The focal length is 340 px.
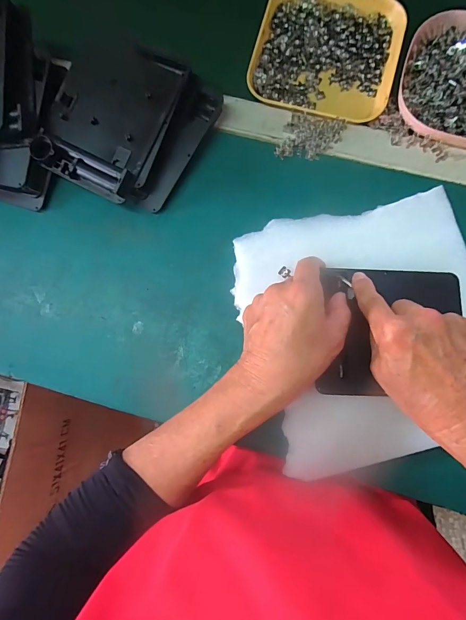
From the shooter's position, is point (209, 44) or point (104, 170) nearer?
point (104, 170)

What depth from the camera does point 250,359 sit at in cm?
26.2

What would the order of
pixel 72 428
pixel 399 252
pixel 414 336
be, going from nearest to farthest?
1. pixel 414 336
2. pixel 399 252
3. pixel 72 428

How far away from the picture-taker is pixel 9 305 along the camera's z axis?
1.112 ft

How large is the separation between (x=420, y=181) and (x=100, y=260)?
1.083ft

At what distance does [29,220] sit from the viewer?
0.35 meters

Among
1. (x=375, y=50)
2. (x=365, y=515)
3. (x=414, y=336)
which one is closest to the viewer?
(x=414, y=336)

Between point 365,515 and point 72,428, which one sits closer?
point 365,515

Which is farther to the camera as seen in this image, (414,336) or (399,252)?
(399,252)

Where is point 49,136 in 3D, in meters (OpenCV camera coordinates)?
(-0.173, -0.164, 0.318)

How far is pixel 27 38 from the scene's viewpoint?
325 millimetres

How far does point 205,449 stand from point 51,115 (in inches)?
13.50

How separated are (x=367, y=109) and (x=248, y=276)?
0.719 ft

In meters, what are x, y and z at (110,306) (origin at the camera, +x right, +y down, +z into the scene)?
(-0.123, -0.003, 0.338)

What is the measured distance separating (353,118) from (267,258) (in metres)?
0.17

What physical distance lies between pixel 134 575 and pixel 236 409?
0.11 metres

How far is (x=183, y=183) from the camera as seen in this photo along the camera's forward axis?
339mm

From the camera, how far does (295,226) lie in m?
0.33

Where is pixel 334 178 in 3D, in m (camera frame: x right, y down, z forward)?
(0.102, -0.132, 0.336)

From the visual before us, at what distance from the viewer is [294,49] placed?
36.0cm

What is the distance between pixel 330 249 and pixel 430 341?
0.13m

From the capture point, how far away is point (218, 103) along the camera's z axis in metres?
0.33

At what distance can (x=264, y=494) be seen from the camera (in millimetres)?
263
